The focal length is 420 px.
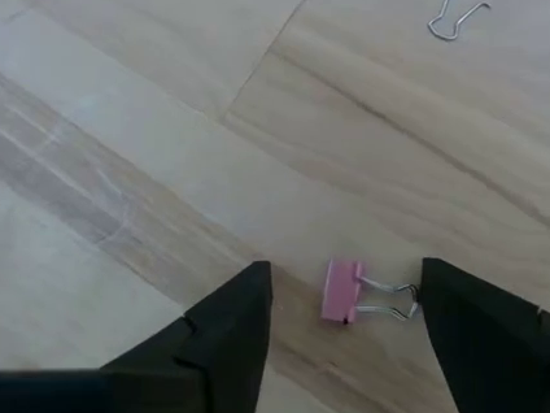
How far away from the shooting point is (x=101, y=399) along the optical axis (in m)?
0.037

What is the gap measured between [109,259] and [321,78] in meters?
0.073

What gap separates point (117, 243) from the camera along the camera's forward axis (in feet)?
0.361

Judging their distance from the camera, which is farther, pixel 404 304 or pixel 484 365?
pixel 404 304

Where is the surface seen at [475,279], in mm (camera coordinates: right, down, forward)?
(43, 16, 86)

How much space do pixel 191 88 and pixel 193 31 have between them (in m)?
0.017

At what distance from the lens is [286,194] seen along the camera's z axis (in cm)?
10.9

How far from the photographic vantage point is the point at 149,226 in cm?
11.0

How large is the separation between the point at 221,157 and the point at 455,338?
7.0 centimetres

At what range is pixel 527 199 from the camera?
10.4 cm

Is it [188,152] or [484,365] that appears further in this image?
[188,152]

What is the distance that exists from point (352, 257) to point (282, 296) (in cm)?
2.0

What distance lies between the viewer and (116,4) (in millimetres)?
120

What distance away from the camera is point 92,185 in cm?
11.3

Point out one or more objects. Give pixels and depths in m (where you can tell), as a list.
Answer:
- loose wire clip handle (455, 16)
- small pink binder clip (341, 291): 0.104 m

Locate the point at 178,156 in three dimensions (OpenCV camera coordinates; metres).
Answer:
(-0.025, -0.013, 0.112)

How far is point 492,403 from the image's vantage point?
0.229 feet
